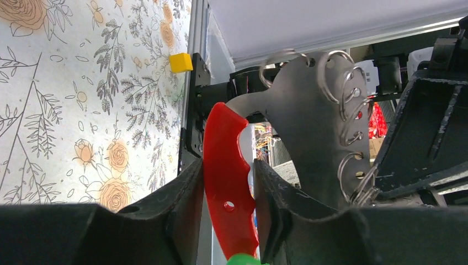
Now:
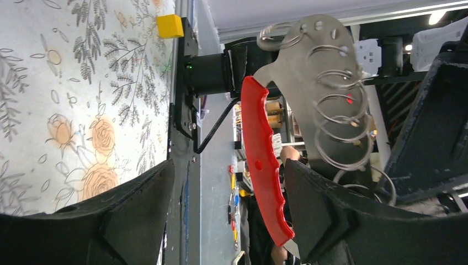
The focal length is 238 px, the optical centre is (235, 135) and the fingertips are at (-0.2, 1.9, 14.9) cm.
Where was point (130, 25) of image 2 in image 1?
[145, 66]
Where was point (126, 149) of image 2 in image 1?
[138, 167]
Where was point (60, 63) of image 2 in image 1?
[86, 101]
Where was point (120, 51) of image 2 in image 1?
[135, 87]
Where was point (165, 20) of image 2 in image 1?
[176, 58]
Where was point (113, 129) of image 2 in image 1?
[127, 150]
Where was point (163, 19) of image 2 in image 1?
[174, 57]
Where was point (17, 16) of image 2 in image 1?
[58, 70]
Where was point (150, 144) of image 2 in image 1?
[161, 164]
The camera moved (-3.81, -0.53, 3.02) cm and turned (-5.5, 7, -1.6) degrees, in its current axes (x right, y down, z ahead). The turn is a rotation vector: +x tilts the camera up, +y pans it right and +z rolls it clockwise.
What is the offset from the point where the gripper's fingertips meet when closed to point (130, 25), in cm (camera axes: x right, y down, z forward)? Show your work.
Same point in image 1: (145, 66)
Lens distortion: small
Without the rotation = (145, 66) rotated by (5.5, -7, 1.6) degrees = (109, 32)
Disparity in x = 109 − 130 = -21 px
Pixels from centre = 109 − 235 = -126 px
Depth = (focal length × move right − pixels from centre × move ahead) / disparity = (238 × (-3.81) − (-126) × 3.02) / (-21) = (-906.78 − (-380.52)) / (-21) = -526.26 / (-21) = 25.1 cm
Right of the camera = (x − centre x) × depth / focal length = (130 − 235) × 25.1 / 238 = -11.1 cm
Down from the camera = (y − centre y) × depth / focal length = (25 − 135) × 25.1 / 238 = -11.6 cm
Offset = (right, down, depth) − fingertips = (-11.1, -11.6, 25.1) − (-0.2, 1.9, 14.9) = (-10.9, -13.5, 10.2) cm
Between the fingers? no
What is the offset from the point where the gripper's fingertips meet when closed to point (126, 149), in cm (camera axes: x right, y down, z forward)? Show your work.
Same point in image 1: (138, 167)
Lens distortion: small
Without the rotation = (138, 167) rotated by (5.5, -7, 1.6) degrees = (102, 142)
Disparity in x = 102 − 126 = -24 px
Pixels from centre = 102 − 235 = -133 px
Depth = (focal length × move right − pixels from centre × move ahead) / disparity = (238 × (-3.81) − (-133) × 3.02) / (-24) = (-906.78 − (-401.66)) / (-24) = -505.12 / (-24) = 21.0 cm
Right of the camera = (x − centre x) × depth / focal length = (126 − 235) × 21.0 / 238 = -9.6 cm
Down from the camera = (y − centre y) × depth / focal length = (149 − 135) × 21.0 / 238 = 1.2 cm
Offset = (right, down, depth) − fingertips = (-9.6, 1.2, 21.0) − (-0.2, 1.9, 14.9) = (-9.4, -0.7, 6.1) cm
Between the fingers? no
